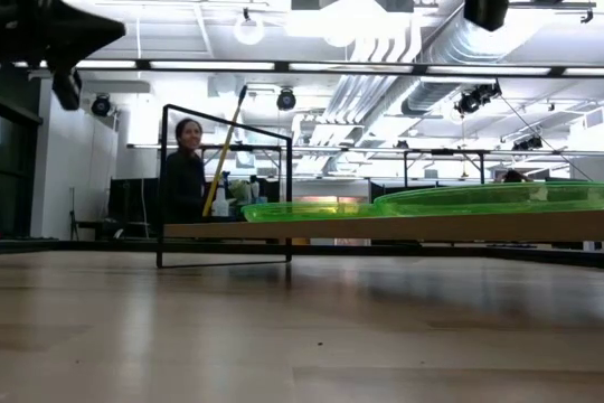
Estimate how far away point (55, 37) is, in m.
0.37
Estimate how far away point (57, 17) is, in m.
0.38
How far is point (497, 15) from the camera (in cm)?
42.6
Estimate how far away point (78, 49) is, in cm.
39.2
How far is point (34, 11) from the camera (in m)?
0.36
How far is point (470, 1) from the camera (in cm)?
46.7
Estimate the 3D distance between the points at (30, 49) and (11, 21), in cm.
2.9
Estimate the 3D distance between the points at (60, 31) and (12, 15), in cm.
4.6
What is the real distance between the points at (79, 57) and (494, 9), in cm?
47.2
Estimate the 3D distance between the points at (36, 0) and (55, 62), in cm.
6.2
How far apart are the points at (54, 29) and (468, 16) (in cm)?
48.6
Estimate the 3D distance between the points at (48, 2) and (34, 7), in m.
0.01
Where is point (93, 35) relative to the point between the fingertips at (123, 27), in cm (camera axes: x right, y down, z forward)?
-2.6, 1.6, -1.6
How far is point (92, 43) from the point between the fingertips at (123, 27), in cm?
3.8
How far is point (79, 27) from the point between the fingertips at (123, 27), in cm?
4.6
